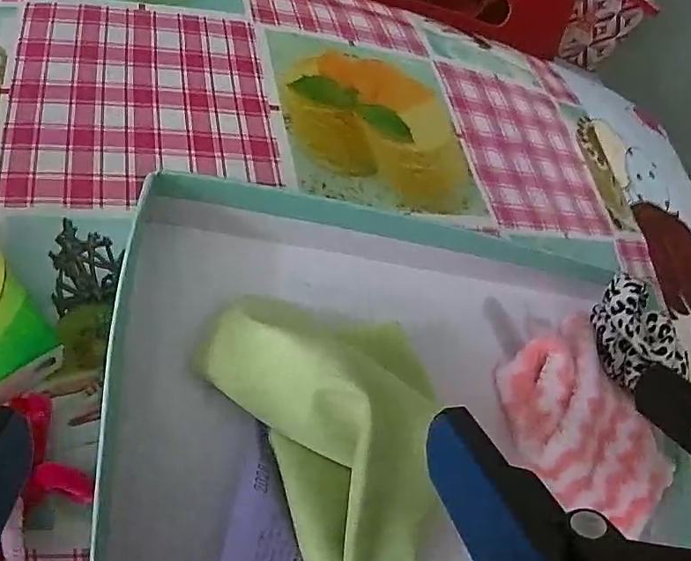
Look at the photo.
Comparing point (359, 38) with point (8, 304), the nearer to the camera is point (8, 304).
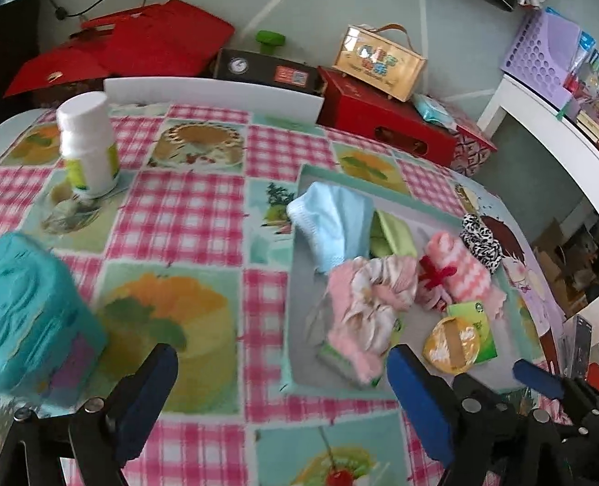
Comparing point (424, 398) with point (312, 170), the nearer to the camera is point (424, 398).
